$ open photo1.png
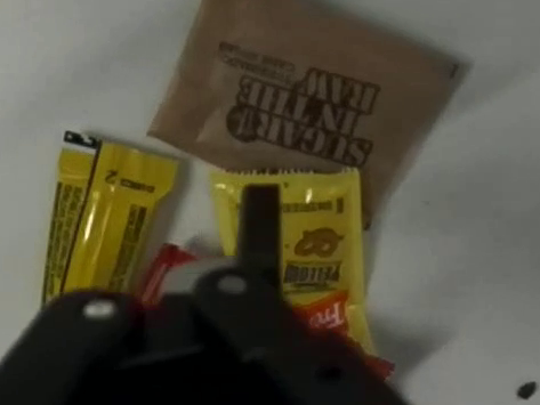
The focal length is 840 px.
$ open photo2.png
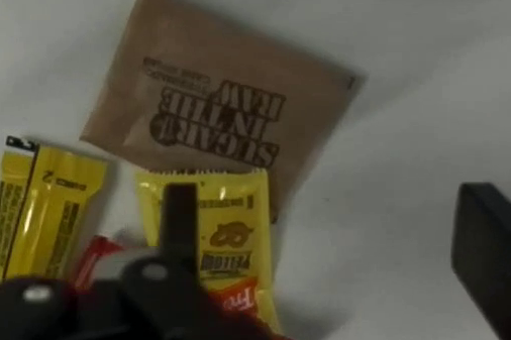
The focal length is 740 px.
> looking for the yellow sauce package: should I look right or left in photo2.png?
left
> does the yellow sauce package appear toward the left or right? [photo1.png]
left
